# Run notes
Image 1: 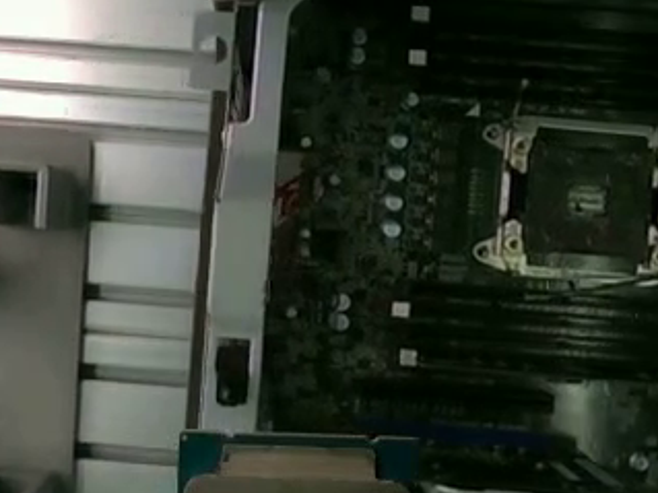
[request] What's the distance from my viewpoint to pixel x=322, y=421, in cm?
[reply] 38.9
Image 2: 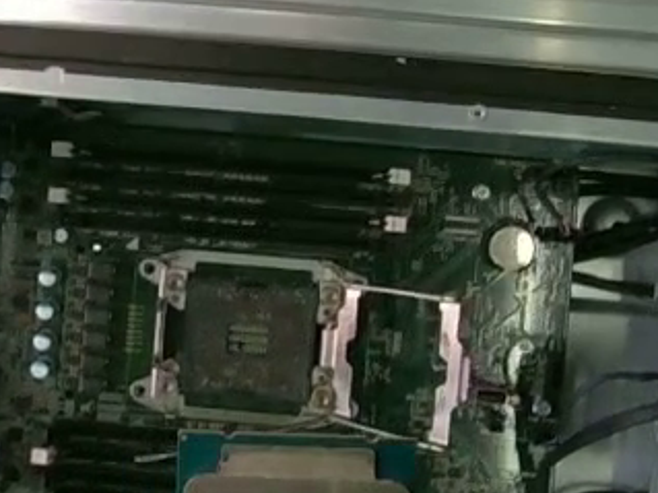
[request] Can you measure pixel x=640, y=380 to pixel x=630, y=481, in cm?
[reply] 4.8
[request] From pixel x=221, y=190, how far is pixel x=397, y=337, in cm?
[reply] 10.3
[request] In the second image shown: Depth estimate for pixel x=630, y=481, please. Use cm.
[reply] 40.0
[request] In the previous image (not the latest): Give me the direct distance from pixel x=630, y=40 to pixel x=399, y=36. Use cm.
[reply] 10.9
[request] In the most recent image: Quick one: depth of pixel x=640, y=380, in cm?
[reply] 39.7
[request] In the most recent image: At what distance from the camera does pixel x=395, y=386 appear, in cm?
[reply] 37.6
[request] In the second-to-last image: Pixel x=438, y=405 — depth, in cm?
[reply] 39.4
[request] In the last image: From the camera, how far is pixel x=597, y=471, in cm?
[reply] 39.9
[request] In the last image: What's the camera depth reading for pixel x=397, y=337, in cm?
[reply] 37.6
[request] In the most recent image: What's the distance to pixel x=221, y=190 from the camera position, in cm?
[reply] 36.5
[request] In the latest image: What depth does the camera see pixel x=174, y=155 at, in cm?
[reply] 36.3
